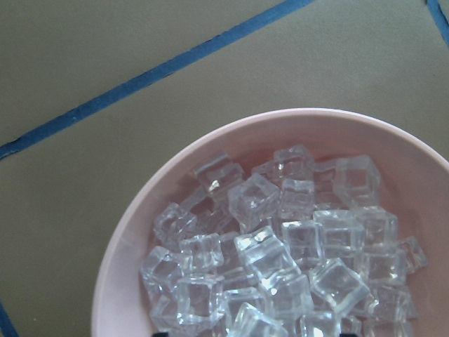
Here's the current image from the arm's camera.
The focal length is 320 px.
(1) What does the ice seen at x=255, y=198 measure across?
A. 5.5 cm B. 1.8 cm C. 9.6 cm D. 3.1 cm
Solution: D
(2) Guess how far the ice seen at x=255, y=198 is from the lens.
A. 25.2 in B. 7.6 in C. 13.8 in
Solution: B
